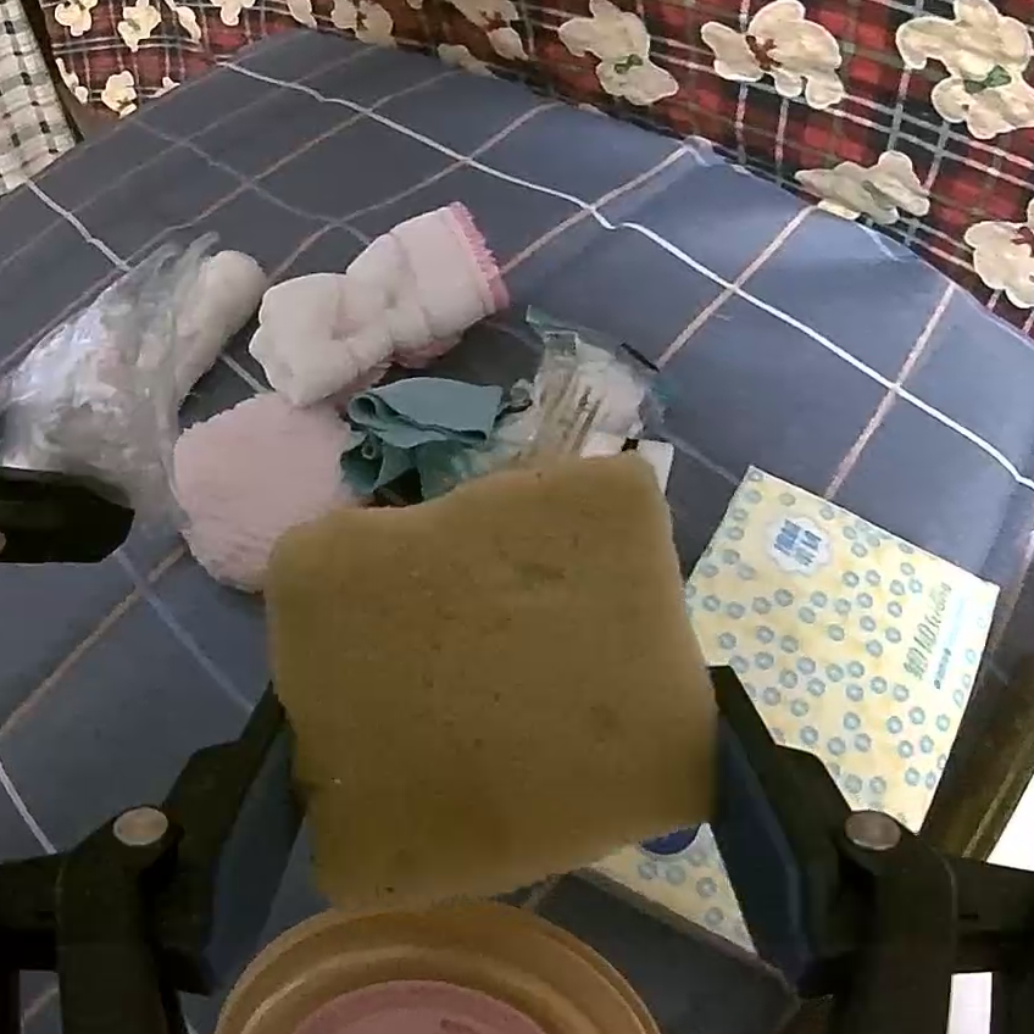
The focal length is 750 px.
width (the tan sponge): 58 mm
the tan sponge camera range: 102 mm
